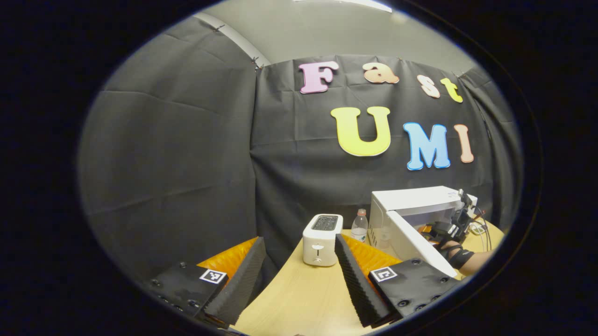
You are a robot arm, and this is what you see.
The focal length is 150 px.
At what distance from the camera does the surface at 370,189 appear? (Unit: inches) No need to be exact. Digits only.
30
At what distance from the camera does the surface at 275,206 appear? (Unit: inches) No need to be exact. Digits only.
34
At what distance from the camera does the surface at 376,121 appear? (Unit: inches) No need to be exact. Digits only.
29
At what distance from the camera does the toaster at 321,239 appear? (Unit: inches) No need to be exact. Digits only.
18
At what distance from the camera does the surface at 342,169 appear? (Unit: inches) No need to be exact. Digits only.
31
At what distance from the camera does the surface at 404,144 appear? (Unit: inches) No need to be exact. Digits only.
28
